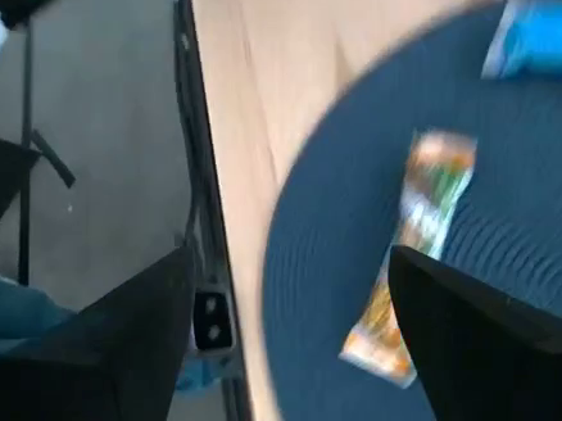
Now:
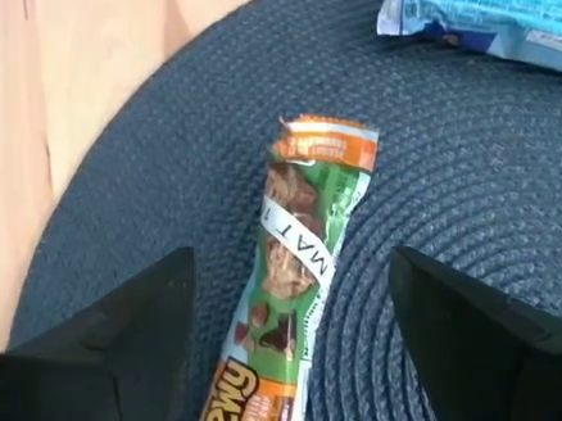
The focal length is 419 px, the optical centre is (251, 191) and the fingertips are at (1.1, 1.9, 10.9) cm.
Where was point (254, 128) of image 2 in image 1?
[397, 140]
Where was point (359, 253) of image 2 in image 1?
[464, 224]
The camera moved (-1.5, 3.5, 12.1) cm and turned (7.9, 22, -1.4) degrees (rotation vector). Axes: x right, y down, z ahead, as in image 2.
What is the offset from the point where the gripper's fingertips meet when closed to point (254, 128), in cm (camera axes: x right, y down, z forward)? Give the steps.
Match in image 1: (397, 140)
Lens distortion: small
With the camera's turn undone = (397, 140) rotated by (-7.9, -22, 1.4) degrees = (230, 201)
Disparity in y = 201 - 128 = 73 px
Pixels from centre = 201 - 191 = 10 px
Depth = (focal length * move down - pixels from centre * move ahead) / disparity = (419 * 3.5 - 10 * 12.1) / 73 = (1466.5 - 121) / 73 = 1345.5 / 73 = 18.4 cm
Right of the camera = (x - centre x) * depth / focal length = (254 - 251) * 18.4 / 419 = 0.1 cm
Down from the camera = (y - centre y) * depth / focal length = (128 - 191) * 18.4 / 419 = -2.8 cm
Offset = (right, down, depth) - fingertips = (0.1, -2.8, 18.4) - (1.1, 1.9, 10.9) = (-1.0, -4.7, 7.5) cm
Is that point where the fingertips would close? no
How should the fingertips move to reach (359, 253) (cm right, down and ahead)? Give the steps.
Match in image 1: (464, 224)
Lens distortion: small
With the camera's turn undone = (464, 224) rotated by (-7.9, -22, 1.4) degrees = (288, 280)
Disparity in x = 288 - 359 = -71 px
Pixels from centre = 288 - 251 = 37 px
Depth = (focal length * move right - pixels from centre * move ahead) / disparity = (419 * (-1.5) - 37 * 12.1) / (-71) = (-628.5 - 447.7) / (-71) = -1076.2 / (-71) = 15.2 cm
Right of the camera = (x - centre x) * depth / focal length = (359 - 251) * 15.2 / 419 = 3.9 cm
Down from the camera = (y - centre y) * depth / focal length = (253 - 191) * 15.2 / 419 = 2.2 cm
Offset = (right, down, depth) - fingertips = (3.9, 2.2, 15.2) - (1.1, 1.9, 10.9) = (2.8, 0.3, 4.3) cm
Is that point where the fingertips would close? no
